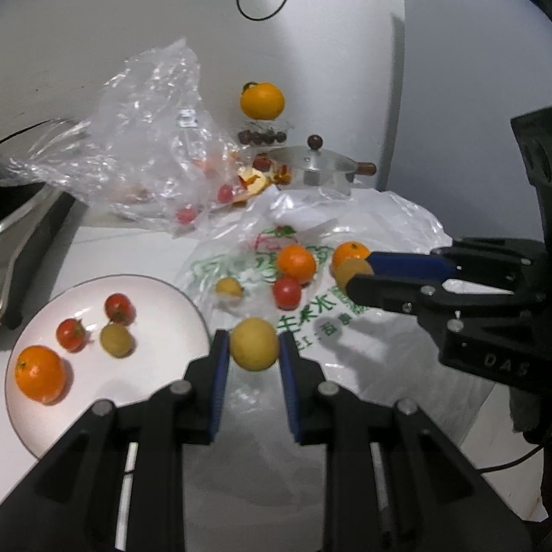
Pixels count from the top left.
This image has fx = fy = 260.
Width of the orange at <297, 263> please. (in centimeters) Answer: 4.0
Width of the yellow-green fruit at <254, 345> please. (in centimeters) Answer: 2.2
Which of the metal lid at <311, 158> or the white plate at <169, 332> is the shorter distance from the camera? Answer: white plate
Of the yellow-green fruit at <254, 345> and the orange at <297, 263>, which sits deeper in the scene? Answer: orange
